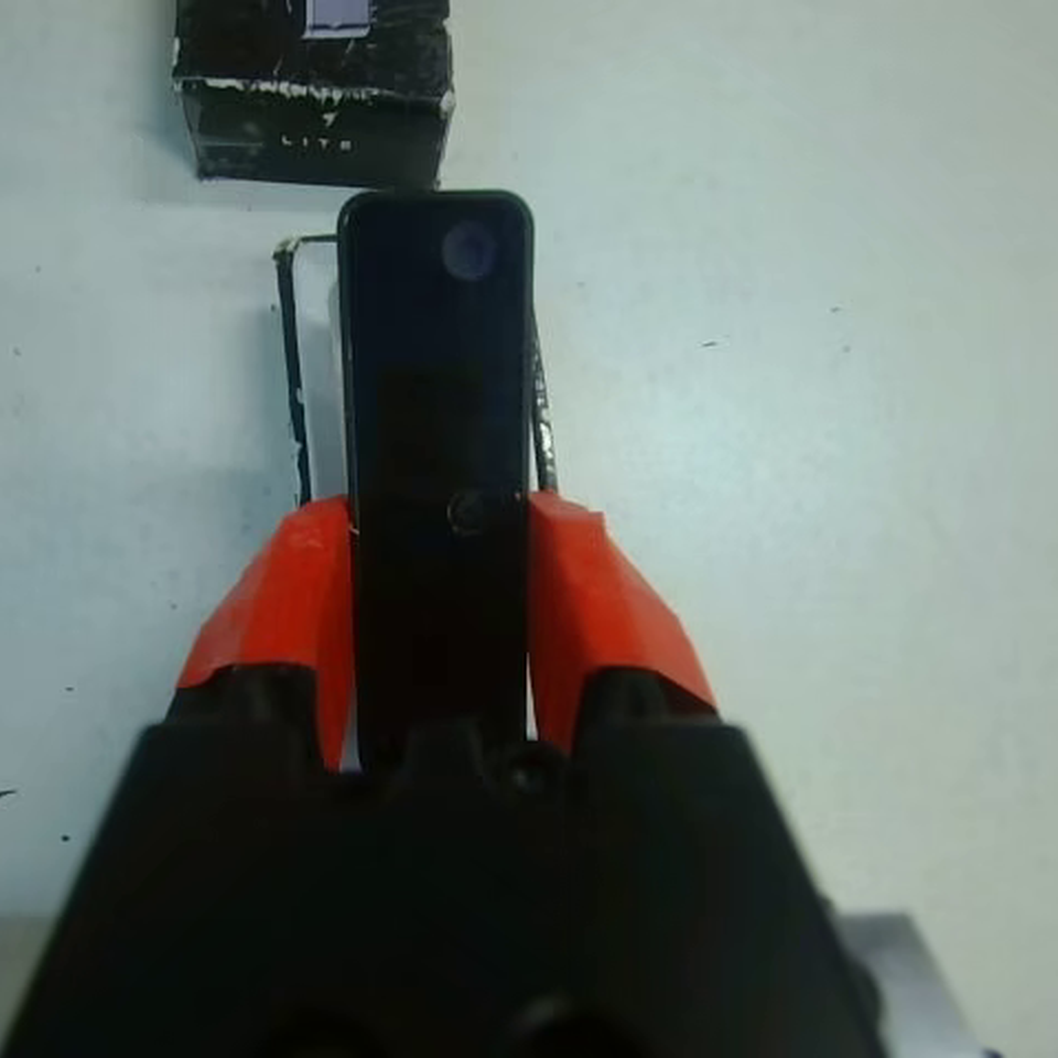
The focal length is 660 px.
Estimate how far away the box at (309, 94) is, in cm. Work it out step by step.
Actual size ≈ 5.2 cm
Edges: (179, 94), (452, 94)
Size in the image = 452 − 179 = 273 px
Distance from the camera = focal length × actual size ÷ size in the image = 660 × 5.2 ÷ 273 = 12.6 cm
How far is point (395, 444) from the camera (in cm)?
10.8
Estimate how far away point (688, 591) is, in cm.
14.9
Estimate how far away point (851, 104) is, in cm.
17.2
